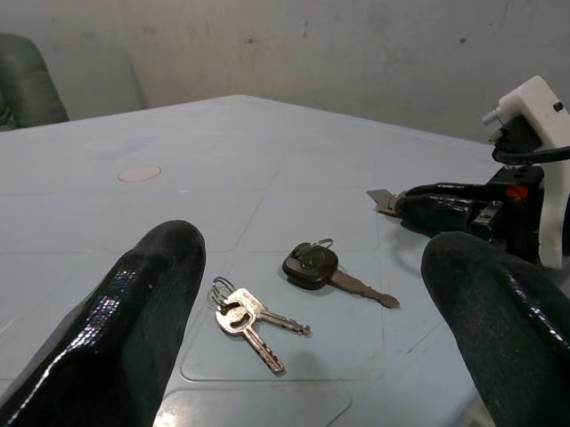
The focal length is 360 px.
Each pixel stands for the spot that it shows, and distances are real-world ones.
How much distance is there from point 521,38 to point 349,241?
50.9 cm

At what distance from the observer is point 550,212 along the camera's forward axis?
20.9cm

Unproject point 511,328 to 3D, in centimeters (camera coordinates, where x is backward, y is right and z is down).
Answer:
(-6.7, 4.2, 2.2)

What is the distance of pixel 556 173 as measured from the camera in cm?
20.0

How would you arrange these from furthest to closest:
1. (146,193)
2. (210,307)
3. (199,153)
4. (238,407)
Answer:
(199,153) → (146,193) → (210,307) → (238,407)

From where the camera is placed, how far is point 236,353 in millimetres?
194

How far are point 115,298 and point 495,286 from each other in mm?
73

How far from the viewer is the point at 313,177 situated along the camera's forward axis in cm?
40.7

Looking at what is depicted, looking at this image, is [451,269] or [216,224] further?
[216,224]

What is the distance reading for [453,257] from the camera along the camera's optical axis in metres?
0.087

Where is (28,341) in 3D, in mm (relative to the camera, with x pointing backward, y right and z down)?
(-204, -150, 74)

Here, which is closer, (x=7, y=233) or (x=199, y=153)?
(x=7, y=233)

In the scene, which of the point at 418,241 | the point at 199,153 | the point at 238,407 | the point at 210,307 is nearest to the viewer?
the point at 238,407

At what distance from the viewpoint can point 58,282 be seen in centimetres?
25.1

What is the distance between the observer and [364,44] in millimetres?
770

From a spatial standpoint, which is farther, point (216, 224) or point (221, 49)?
point (221, 49)

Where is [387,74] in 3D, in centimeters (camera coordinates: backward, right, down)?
(-75.2, 20.6, -29.0)

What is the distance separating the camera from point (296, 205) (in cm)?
34.7

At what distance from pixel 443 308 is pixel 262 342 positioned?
0.127 m

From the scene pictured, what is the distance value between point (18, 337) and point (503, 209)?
310 mm

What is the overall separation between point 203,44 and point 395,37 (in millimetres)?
636

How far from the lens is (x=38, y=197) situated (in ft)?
1.253

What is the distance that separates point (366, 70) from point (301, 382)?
2.439 ft
